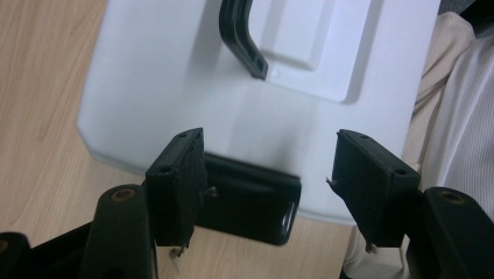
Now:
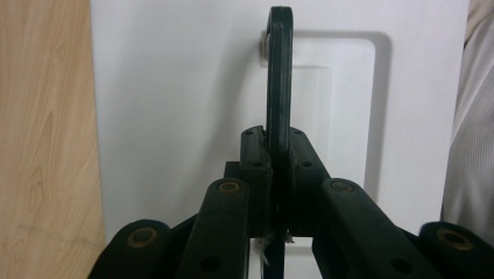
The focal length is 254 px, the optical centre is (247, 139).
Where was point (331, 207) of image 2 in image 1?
on the gripper
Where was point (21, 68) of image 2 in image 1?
out of view
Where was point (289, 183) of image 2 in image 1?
on the gripper
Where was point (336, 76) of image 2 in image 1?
[302, 124]
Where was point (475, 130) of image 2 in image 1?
[467, 172]
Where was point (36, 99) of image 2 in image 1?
out of view
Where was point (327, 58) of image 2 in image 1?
[290, 102]
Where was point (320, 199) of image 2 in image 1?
on the gripper
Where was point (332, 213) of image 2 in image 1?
on the gripper
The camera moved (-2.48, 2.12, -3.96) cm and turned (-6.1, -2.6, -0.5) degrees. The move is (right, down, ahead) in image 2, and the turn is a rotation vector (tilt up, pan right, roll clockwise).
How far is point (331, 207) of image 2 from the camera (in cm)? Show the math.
In image 1: it moves with the camera, so can't triangulate
Estimated depth ≈ 6.6 cm
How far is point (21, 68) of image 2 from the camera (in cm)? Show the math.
In image 1: out of view, so can't triangulate
Estimated depth ≈ 30.7 cm
